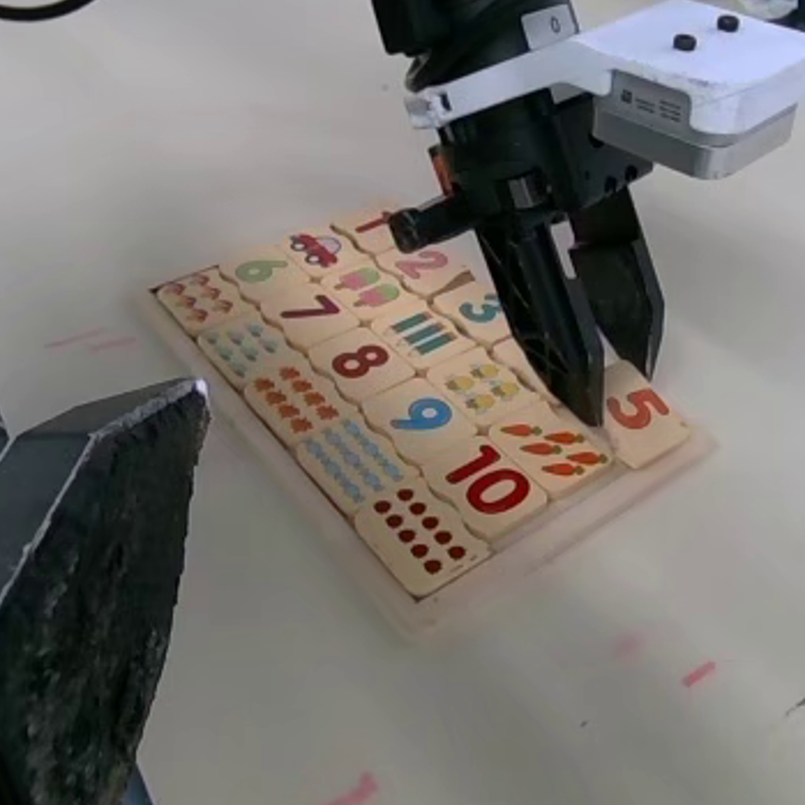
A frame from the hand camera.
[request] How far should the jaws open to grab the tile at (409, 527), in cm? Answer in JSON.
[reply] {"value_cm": 2.6}
